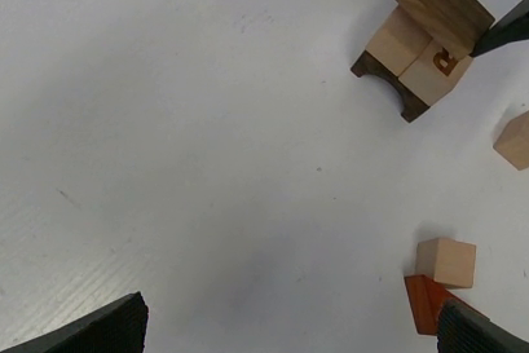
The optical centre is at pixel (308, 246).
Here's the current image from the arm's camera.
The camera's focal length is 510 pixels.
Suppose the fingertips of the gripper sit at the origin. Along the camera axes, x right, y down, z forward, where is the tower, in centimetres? (7.5, -13.9, 16.2)
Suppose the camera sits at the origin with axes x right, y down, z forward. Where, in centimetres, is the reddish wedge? (7.8, 3.9, 34.2)
